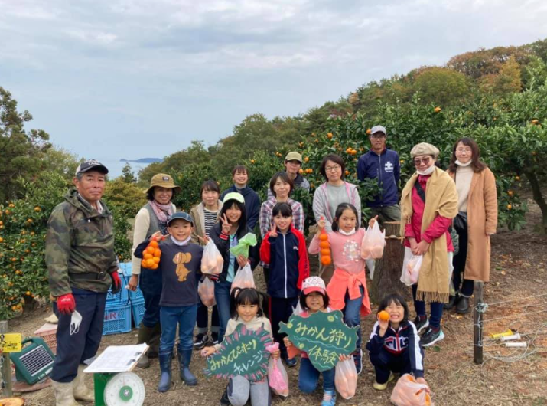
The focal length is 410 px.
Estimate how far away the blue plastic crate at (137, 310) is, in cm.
484.8
